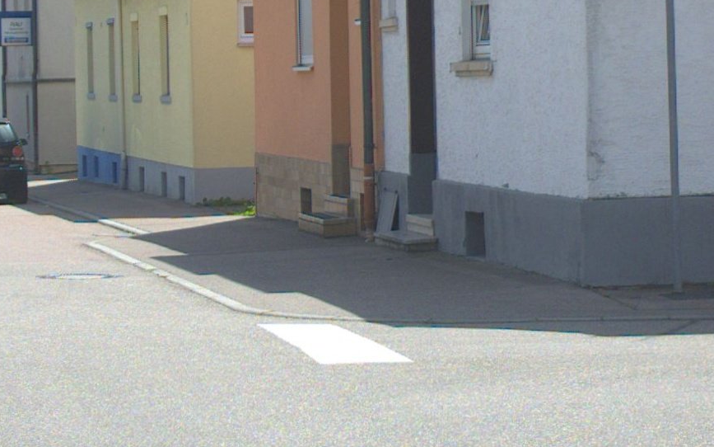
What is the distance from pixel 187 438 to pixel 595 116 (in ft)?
31.2

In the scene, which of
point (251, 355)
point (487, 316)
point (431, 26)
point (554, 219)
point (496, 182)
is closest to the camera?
point (251, 355)

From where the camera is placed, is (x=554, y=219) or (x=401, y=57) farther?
(x=401, y=57)

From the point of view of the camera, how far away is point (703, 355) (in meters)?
16.5

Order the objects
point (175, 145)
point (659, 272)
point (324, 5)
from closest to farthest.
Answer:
1. point (659, 272)
2. point (324, 5)
3. point (175, 145)

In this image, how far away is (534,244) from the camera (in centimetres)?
2358

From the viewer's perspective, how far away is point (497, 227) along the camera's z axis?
25143 millimetres

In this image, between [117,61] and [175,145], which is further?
[117,61]

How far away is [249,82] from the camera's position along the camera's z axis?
4133 cm

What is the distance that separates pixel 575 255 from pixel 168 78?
25.8 meters

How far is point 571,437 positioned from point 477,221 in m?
12.8

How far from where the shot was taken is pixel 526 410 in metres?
13.9

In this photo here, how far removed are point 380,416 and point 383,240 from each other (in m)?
15.2

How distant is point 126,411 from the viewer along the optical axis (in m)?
14.0

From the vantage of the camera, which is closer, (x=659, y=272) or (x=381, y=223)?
(x=659, y=272)

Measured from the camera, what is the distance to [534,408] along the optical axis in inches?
550

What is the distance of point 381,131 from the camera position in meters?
29.6

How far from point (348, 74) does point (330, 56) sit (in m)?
1.40

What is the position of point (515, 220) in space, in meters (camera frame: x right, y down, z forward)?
(1.36, -0.02, 24.20)

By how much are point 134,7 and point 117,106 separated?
3.62 metres

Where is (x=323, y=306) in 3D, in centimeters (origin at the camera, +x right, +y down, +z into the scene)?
(-25, 61, 2115)

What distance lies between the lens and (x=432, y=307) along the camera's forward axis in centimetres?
2076

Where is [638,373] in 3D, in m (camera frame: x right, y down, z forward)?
(1.53, 0.80, 15.36)
